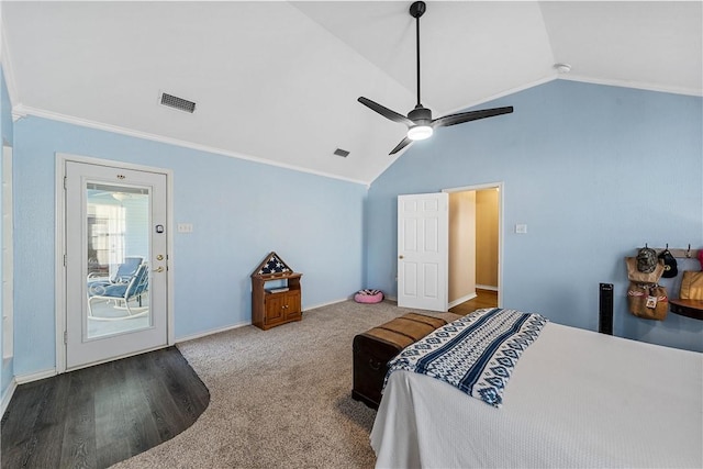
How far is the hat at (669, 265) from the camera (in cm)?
286.1
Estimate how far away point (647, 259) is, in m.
2.90
